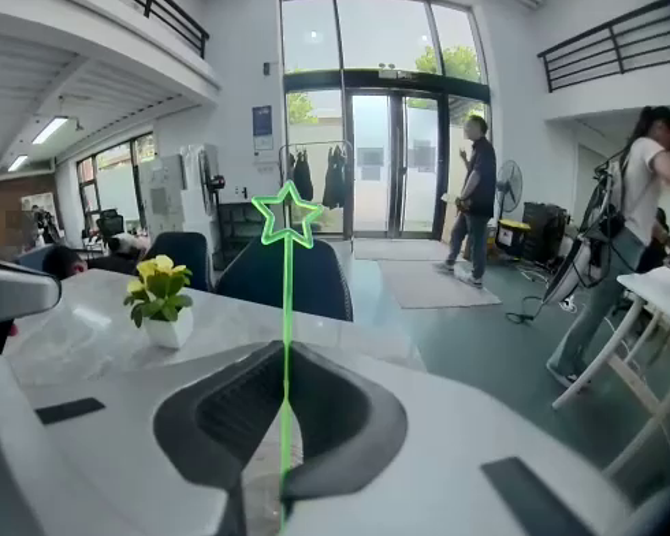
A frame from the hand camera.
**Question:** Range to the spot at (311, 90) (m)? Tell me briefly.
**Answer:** It's 2.42 m away.

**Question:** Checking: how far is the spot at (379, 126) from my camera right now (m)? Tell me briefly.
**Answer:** Its depth is about 2.73 m.

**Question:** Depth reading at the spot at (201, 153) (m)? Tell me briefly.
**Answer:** About 1.74 m from the camera.

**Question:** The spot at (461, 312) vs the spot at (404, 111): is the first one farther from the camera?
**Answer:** no

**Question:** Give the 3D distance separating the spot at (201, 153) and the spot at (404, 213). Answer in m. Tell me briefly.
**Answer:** Around 3.03 m, point to point.

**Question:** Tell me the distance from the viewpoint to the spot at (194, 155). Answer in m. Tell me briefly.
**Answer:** The spot at (194, 155) sits about 2.20 m away.

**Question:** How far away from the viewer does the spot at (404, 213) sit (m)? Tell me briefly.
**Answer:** I'd say 3.29 m.

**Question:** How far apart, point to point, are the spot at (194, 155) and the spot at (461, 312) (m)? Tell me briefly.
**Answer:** Close to 3.60 m.

